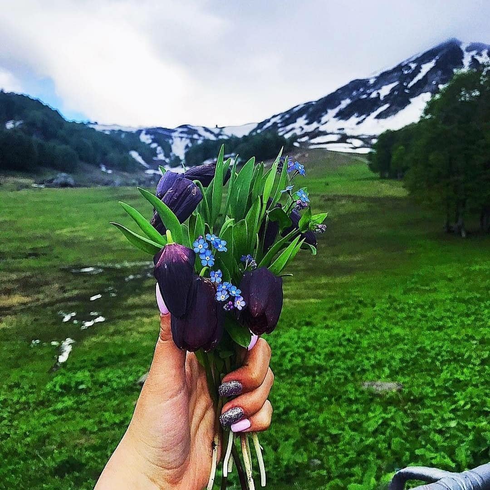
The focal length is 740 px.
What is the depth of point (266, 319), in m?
0.446
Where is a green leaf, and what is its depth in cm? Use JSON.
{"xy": [217, 188], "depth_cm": 51.3}
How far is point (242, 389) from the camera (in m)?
0.490
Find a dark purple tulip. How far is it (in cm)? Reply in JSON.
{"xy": [199, 319], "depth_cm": 42.8}
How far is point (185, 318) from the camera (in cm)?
43.0
